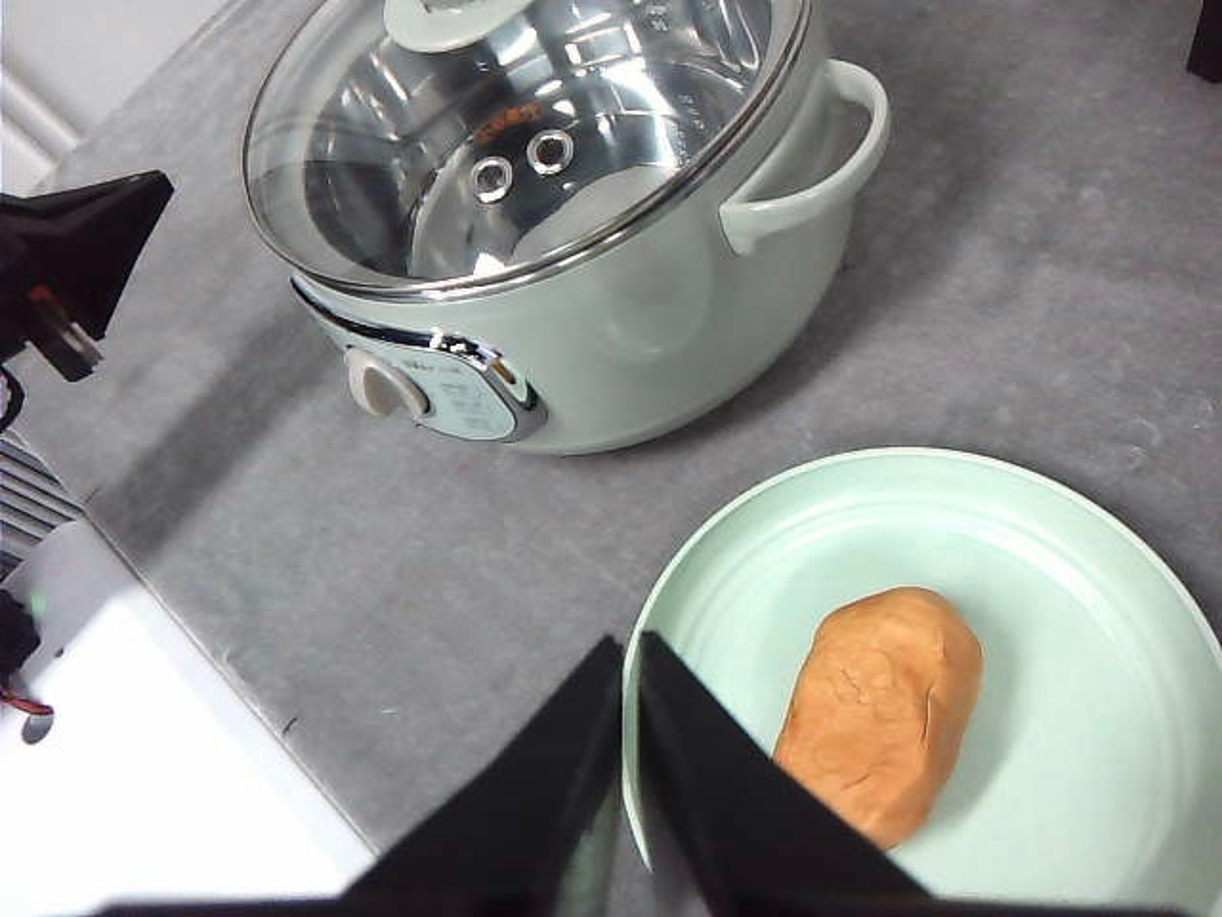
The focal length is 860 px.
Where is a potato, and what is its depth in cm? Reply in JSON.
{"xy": [881, 711], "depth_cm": 26.5}
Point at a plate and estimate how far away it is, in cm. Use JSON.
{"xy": [1127, 574], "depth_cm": 29.6}
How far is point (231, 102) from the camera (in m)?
0.668
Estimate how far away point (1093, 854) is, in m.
0.275
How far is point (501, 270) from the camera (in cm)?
29.5
